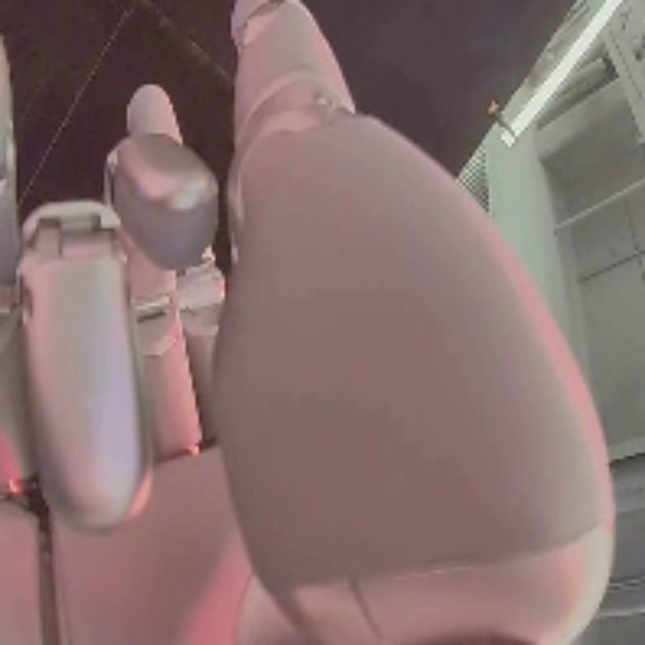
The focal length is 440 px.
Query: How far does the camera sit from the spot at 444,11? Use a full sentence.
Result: Seen from the camera, the spot at 444,11 lies at a depth of 1.00 m.
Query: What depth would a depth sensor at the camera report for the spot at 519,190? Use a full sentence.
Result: Measured from the camera, the spot at 519,190 is 2.59 m away.
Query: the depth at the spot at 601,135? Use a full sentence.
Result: The spot at 601,135 appears at a camera distance of 2.77 m.
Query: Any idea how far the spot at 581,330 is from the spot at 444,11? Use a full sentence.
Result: As the crow flies, the spot at 581,330 to the spot at 444,11 is 2.40 m.
